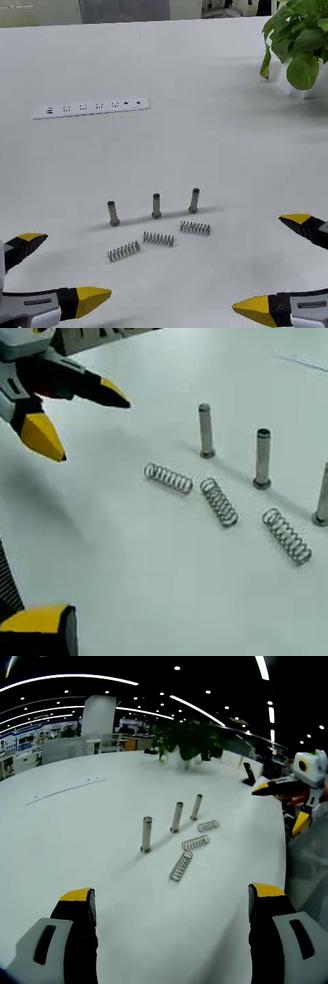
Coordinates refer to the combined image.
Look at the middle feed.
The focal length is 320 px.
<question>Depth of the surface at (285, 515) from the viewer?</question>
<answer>Looks like 0.260 m.</answer>
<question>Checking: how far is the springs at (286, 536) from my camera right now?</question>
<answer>I'd say 0.233 m.</answer>
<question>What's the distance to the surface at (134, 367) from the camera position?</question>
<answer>About 0.617 m.</answer>
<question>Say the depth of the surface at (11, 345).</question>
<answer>Roughly 0.263 m.</answer>
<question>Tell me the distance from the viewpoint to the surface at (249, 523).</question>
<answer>Depth: 0.262 m.</answer>
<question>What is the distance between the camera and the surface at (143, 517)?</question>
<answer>Approximately 0.289 m.</answer>
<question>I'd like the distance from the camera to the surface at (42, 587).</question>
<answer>Depth: 0.244 m.</answer>
